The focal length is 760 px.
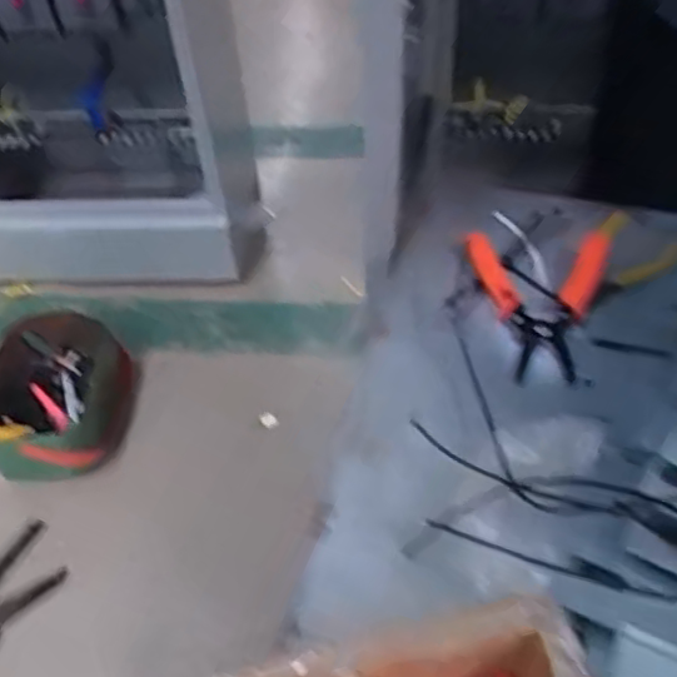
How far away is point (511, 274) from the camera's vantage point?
62.5 centimetres

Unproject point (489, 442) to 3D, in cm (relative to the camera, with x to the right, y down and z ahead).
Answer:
(10.1, 6.9, 51.1)

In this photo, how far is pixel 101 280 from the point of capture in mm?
1657

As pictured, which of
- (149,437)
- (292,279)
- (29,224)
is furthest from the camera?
(292,279)

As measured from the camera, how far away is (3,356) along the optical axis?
147.4cm

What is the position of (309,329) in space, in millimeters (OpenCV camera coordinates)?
(-59, -18, 1545)

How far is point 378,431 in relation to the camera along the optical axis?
54.1 centimetres

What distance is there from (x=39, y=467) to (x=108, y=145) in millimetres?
695

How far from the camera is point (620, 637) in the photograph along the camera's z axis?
38.4 centimetres

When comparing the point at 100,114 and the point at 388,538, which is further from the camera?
the point at 100,114

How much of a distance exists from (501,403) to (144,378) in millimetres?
1053

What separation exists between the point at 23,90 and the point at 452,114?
0.893 m

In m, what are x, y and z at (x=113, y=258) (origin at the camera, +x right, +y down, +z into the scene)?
(-0.491, -0.175, 1.651)

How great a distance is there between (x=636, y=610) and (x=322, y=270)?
144.1cm

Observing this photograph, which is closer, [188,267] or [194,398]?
[194,398]

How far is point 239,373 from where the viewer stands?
1.511 m

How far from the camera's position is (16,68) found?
5.011 ft

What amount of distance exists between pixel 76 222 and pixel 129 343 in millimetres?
341

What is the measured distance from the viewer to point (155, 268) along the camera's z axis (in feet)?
5.402

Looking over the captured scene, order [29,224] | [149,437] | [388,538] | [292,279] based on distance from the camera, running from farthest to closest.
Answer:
[292,279] > [29,224] > [149,437] > [388,538]

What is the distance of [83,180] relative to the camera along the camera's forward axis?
1648 mm

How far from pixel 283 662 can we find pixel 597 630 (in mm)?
163
